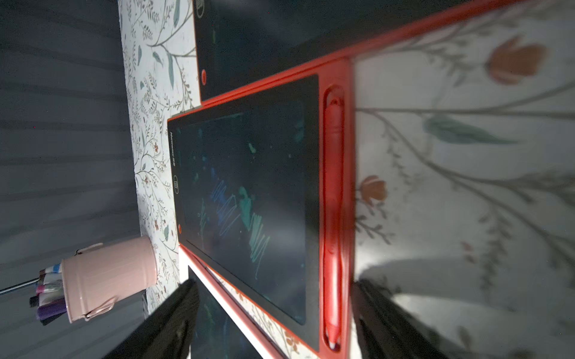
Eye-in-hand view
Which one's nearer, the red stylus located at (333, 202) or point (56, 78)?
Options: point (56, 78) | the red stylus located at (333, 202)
the red stylus located at (333, 202)
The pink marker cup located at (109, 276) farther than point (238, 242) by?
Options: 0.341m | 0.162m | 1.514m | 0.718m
0.162m
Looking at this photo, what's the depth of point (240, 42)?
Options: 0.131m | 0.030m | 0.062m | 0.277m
0.131m
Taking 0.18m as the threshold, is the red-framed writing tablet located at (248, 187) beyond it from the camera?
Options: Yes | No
No
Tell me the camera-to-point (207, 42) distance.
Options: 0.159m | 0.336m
0.159m
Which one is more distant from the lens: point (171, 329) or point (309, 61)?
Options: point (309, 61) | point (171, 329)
point (309, 61)
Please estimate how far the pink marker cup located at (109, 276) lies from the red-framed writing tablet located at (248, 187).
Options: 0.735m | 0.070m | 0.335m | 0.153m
0.335m
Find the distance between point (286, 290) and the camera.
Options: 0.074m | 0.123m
0.123m
